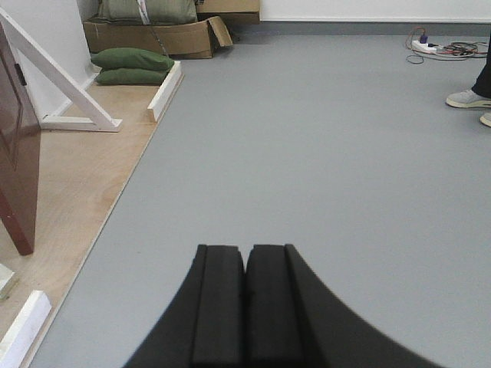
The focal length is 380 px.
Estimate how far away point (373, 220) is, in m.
1.402
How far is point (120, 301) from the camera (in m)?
1.143
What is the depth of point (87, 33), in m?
2.735
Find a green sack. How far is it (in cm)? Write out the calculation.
Pixel: (116, 57)
Opposite edges: (92, 57), (172, 60)
Size in pixels = √((172 - 92)² + (60 - 57)²) = 80 px
Actual size ≈ 48.2 cm
Depth = focal length × actual size / size in pixels = 380 × 48.2 / 80 = 228.9 cm
